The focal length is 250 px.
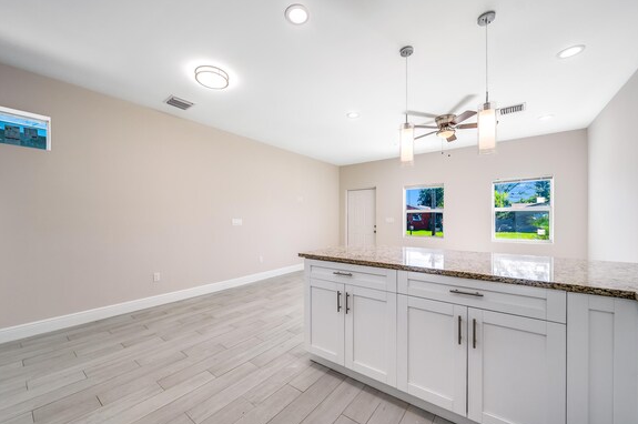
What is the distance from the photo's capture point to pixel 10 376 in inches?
75.4

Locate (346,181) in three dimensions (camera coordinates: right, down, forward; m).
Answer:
(0.77, -0.85, 6.88)

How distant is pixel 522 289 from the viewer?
1.25 meters

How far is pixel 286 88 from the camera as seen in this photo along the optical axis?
9.46 feet

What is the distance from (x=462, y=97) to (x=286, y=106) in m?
2.20

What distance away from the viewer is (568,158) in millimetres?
4240

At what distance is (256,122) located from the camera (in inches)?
155

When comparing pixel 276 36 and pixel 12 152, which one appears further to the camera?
pixel 12 152

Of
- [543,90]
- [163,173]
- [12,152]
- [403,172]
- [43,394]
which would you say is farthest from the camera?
[403,172]

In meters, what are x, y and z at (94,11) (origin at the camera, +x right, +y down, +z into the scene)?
(-1.63, -1.45, 1.79)

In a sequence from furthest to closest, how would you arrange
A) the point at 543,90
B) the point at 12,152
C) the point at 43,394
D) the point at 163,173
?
the point at 163,173, the point at 543,90, the point at 12,152, the point at 43,394

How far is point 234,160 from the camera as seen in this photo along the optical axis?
14.6 feet

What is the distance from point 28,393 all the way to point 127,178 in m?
2.32

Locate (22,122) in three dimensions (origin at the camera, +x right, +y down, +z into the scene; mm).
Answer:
(-3047, -920, 2526)

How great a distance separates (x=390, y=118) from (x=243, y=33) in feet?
7.81

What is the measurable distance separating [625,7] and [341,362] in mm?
3250

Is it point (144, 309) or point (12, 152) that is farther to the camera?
point (144, 309)

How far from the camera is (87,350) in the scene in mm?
2300

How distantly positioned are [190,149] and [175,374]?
3.08 m

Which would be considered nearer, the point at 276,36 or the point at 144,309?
the point at 276,36

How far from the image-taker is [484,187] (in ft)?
16.2

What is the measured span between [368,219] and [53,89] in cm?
592

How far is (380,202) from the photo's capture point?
6297 mm
